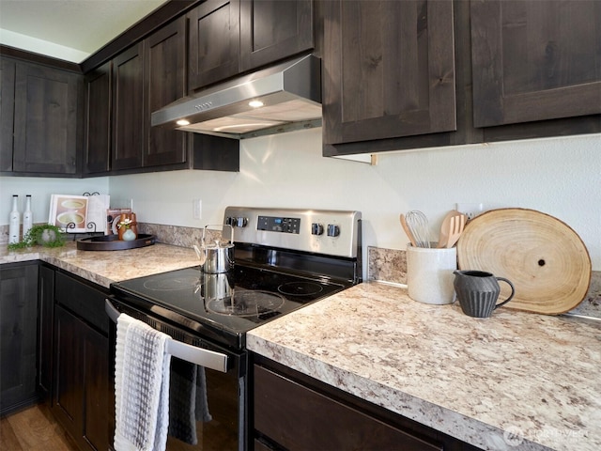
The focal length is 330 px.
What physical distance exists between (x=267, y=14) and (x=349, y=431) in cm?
132

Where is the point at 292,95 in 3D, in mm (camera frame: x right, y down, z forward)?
(-24, -396, 1000)

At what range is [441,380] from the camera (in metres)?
0.60

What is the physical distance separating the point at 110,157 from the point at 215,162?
3.06 ft

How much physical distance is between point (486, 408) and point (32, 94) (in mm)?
2994

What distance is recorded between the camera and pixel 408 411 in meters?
0.56

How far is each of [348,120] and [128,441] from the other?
119 centimetres

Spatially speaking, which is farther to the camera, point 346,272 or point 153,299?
point 346,272

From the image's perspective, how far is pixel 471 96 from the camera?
2.61 ft

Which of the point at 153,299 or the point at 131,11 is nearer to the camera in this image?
the point at 153,299

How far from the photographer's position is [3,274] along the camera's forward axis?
184 centimetres

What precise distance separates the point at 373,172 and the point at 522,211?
1.71 feet

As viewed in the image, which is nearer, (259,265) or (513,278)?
(513,278)

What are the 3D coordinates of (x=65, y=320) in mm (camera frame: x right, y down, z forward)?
(-1203, 488, 1682)

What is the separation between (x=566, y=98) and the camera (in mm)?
674

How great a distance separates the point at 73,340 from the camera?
1.59 metres

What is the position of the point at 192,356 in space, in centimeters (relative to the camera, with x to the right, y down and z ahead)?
(-29, 35, 89)

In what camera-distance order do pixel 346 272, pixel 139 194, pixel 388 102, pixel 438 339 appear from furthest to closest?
pixel 139 194 > pixel 346 272 > pixel 388 102 > pixel 438 339

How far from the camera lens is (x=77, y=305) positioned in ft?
5.11

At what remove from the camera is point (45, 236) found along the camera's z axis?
2115mm

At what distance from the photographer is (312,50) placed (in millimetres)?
1093

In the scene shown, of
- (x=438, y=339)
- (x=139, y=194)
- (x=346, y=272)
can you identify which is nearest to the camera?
(x=438, y=339)

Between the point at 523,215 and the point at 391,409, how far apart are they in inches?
28.5
